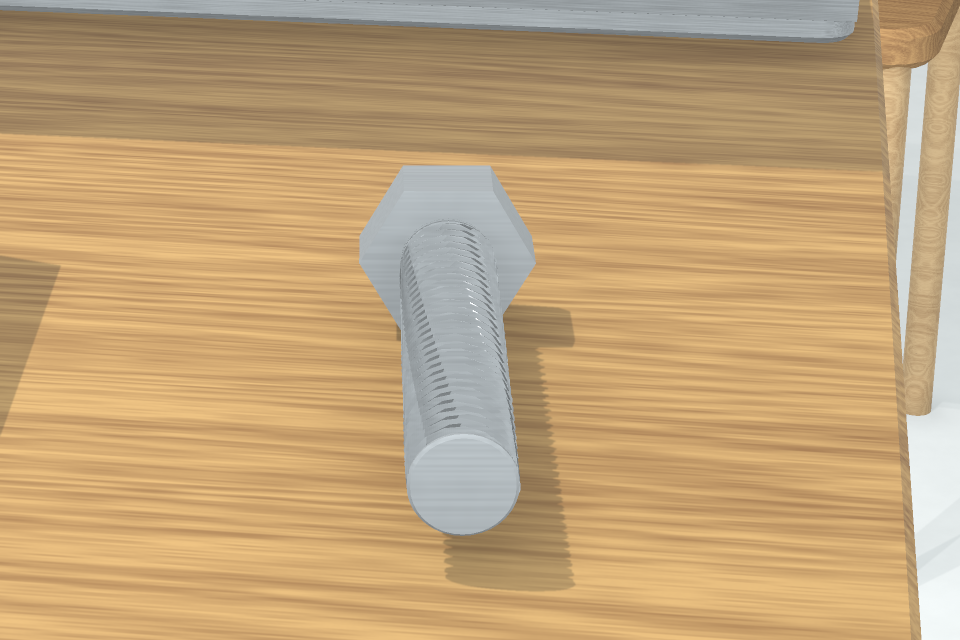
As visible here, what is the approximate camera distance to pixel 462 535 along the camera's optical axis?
469 mm

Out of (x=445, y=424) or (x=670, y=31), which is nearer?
(x=445, y=424)

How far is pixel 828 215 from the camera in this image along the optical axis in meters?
0.634

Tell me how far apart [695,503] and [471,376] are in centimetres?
4.8

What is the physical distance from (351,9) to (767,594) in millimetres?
340

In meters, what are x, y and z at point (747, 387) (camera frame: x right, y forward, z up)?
(0.053, 0.543, -0.013)

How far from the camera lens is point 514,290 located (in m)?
0.562

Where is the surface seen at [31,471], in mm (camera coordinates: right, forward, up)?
(-82, 503, -28)

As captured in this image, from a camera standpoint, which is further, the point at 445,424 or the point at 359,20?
the point at 359,20

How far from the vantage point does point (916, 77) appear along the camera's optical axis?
332.4cm

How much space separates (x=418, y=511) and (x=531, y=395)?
77 millimetres

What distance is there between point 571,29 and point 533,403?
248mm

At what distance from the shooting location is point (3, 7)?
77.4 centimetres

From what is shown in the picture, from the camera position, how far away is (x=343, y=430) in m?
0.521

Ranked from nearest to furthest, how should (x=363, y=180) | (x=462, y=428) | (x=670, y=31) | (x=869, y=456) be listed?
1. (x=462, y=428)
2. (x=869, y=456)
3. (x=363, y=180)
4. (x=670, y=31)

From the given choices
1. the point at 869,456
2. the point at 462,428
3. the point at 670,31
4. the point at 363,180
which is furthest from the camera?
the point at 670,31

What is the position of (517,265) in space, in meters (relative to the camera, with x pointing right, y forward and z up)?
(0.008, 0.560, 0.011)

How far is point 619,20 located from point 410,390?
0.950ft

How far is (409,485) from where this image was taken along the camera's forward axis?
0.464 metres

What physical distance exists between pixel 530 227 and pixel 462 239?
78 millimetres

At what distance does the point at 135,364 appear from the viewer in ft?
1.800

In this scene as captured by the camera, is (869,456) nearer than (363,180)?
Yes

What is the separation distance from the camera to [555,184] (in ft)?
2.132
